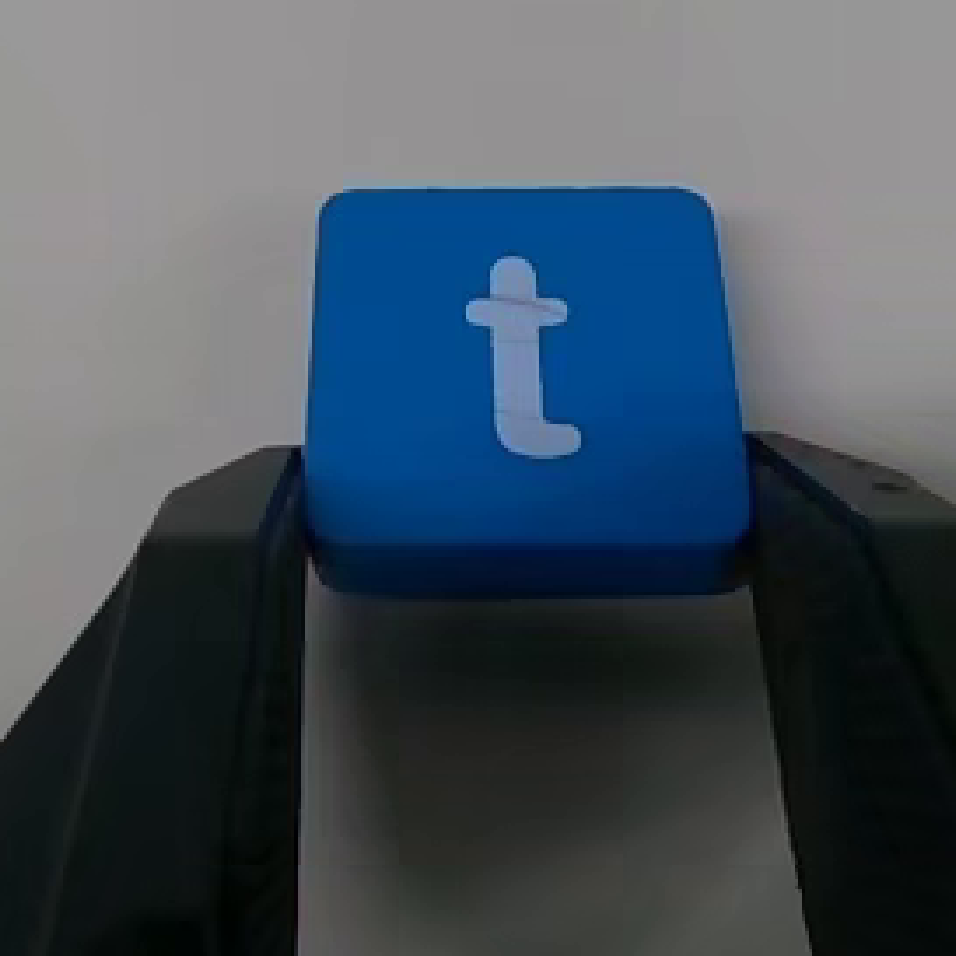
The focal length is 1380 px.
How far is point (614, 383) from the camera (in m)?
0.099
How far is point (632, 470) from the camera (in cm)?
9.5
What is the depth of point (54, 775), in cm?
6.6
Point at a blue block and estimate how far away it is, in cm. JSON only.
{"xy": [520, 397], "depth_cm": 9.8}
